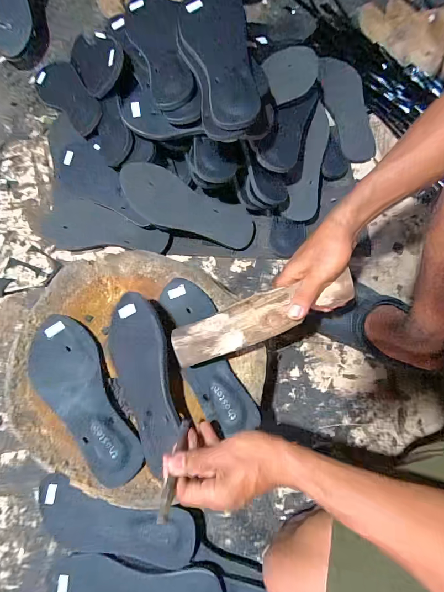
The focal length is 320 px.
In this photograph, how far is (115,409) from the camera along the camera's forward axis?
0.436m

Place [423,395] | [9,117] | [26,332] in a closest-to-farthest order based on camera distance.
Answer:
[26,332] < [423,395] < [9,117]

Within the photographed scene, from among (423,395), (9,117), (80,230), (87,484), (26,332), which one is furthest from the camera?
(9,117)

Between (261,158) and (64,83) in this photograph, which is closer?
(261,158)

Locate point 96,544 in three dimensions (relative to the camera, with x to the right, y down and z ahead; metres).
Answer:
(-0.172, 0.343, 0.438)

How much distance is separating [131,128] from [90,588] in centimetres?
66.8

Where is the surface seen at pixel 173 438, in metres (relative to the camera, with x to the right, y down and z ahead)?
(-0.061, 0.177, 0.396)

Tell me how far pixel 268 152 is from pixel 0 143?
0.519 metres

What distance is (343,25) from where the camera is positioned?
2.184 ft

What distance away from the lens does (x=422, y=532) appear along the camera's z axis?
26.2cm

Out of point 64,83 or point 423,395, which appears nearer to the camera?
point 423,395

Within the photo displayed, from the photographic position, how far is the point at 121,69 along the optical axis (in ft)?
1.695

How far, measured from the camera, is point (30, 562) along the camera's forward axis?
449mm

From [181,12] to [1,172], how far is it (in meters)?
0.427

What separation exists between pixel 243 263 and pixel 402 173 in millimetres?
287

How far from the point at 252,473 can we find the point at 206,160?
1.461ft

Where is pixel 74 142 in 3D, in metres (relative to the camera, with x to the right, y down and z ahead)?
(-0.269, -0.281, 0.581)

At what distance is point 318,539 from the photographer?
362mm

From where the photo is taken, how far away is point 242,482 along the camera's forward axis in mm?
316

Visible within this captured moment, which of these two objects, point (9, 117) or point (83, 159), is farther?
point (9, 117)

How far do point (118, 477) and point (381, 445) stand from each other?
39.0 cm

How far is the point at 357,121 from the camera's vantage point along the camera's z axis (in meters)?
0.637

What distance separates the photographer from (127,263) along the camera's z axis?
489 mm
